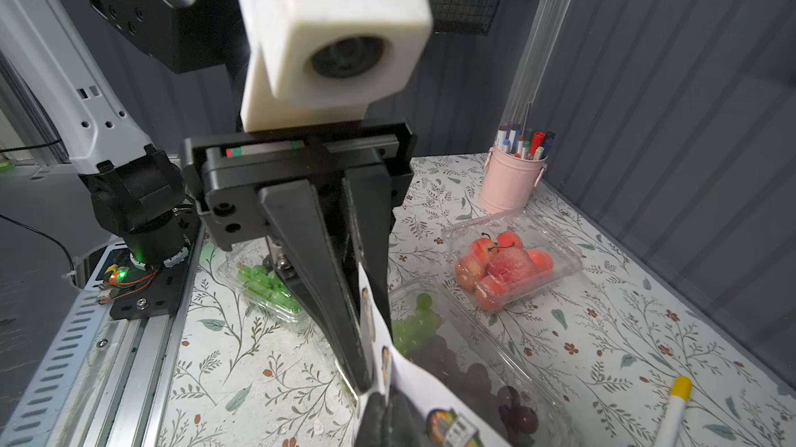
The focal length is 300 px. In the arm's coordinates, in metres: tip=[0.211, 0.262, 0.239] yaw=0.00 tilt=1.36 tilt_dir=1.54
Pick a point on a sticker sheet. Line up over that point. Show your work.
Sticker sheet: at (415, 379)
Spot straight below the gripper: below the image
Error right in the image ~ 0.006 m
Error up in the image ~ 0.004 m
Image right, in the arm's axes = (cos(yaw), sin(yaw)) = (cos(0.00), sin(0.00)) = (1.000, 0.000)
Image up, in the arm's axes = (-sin(yaw), cos(yaw)) = (0.000, 1.000)
Move = error right * image right + error up * image up = 0.006 * (1.000, 0.000) + 0.004 * (0.000, 1.000) = (0.006, 0.004) m
Target = tip + move = (0.211, 0.262) + (0.006, 0.004) = (0.217, 0.266) m
Distance to move = sqrt(0.006**2 + 0.004**2) = 0.007 m
Lined up to begin with (within 0.02 m)? 0.007 < 0.02, so yes
